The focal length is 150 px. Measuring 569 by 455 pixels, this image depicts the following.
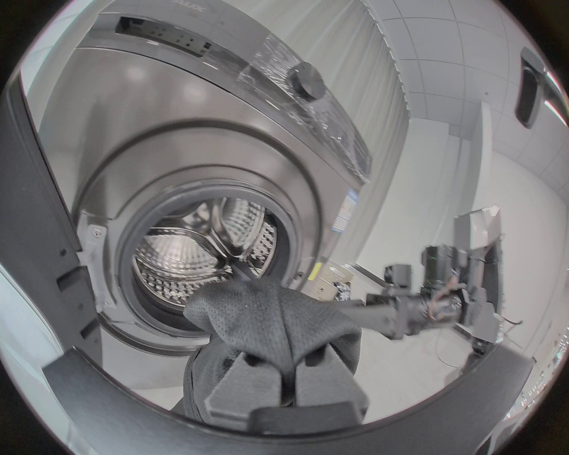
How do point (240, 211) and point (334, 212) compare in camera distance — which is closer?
point (334, 212)

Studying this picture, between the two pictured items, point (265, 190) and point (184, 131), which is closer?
point (184, 131)

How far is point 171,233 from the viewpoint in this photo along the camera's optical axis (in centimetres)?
42.3

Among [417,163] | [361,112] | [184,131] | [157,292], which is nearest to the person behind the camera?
[184,131]

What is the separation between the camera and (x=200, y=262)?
1.733 ft

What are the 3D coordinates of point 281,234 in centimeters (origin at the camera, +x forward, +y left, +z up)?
(33.3, 0.6, -1.5)

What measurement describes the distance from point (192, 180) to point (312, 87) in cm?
20.2

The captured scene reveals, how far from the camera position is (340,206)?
1.236 ft

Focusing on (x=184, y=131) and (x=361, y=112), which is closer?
(x=184, y=131)

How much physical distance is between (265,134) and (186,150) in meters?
0.106

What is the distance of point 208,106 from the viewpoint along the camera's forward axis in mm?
135

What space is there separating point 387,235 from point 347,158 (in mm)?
2221

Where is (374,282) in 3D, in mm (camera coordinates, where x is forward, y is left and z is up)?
(2035, -1355, -827)

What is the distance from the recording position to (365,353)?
28.58 inches

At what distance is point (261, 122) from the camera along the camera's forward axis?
0.179 m

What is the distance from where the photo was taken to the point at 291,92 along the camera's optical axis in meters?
0.162

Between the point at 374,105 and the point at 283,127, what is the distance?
5.152 feet

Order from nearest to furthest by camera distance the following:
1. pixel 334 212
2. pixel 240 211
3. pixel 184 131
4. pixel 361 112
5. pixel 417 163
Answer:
pixel 184 131
pixel 334 212
pixel 240 211
pixel 361 112
pixel 417 163

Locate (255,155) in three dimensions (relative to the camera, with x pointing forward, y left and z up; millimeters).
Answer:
(206, 41, 103)

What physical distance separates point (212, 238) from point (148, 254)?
0.748ft

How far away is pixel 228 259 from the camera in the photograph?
587 millimetres

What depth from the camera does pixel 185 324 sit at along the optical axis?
9.89 inches

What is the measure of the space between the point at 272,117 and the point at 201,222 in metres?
0.410
